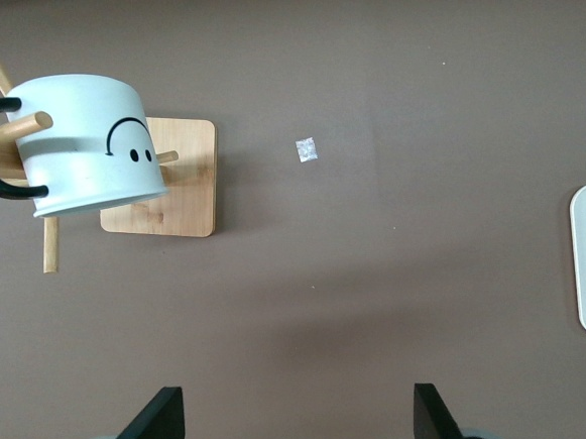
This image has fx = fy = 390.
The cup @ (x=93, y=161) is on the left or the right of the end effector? Left.
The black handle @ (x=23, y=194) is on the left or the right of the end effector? Left.
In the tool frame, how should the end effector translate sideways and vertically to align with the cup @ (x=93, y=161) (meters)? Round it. 0.15 m to the left / 0.11 m up.
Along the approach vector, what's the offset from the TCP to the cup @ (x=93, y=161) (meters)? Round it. 0.11 m.
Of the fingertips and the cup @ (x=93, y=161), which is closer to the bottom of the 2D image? The fingertips.
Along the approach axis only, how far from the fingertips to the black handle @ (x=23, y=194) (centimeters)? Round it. 10 cm.
